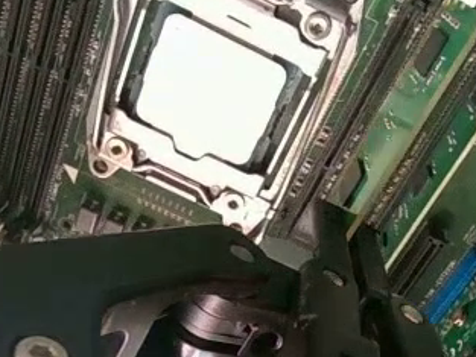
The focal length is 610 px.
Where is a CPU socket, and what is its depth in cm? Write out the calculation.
Location: (225, 69)
Endpoints: (112, 38), (324, 114)
Size in the image = √((324 − 112)² + (114 − 38)²) = 225 px
Physical size ≈ 7.5 cm
Distance = focal length × physical size / size in the image = 610 × 7.5 / 225 = 20.3 cm
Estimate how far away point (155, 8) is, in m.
0.192
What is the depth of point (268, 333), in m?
0.122
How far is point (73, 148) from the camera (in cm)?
22.6
